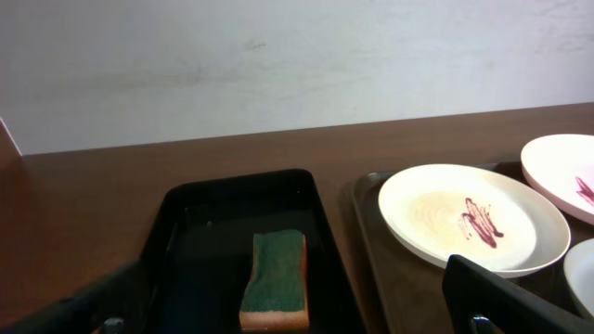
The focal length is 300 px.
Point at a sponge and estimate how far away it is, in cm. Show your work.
Position in the image: (277, 277)
Opposite edges: (250, 280), (306, 280)
Size in pixels = 306 - 250 = 56 px
Real size ~ 5.1 cm
Distance = focal length * real size / size in pixels = 300 * 5.1 / 56 = 27.3 cm
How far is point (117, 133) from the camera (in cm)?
61.8
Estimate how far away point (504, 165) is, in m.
0.43
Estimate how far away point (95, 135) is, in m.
0.62
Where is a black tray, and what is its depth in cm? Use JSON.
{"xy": [240, 186], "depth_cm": 39.7}
